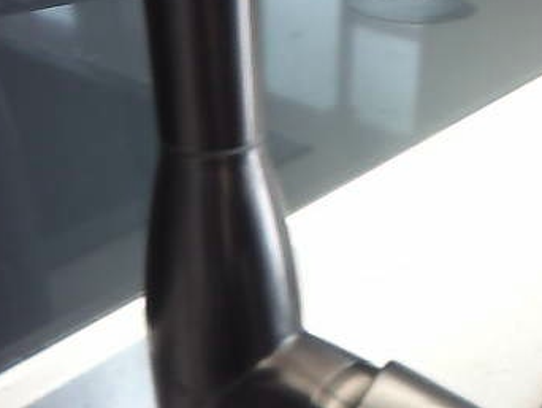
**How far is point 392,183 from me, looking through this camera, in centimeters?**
36.9

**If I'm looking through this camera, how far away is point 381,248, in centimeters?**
37.7

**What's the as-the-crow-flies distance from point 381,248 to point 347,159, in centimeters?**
5.4

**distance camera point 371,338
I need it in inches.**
12.5

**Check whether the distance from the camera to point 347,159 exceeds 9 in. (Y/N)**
Y

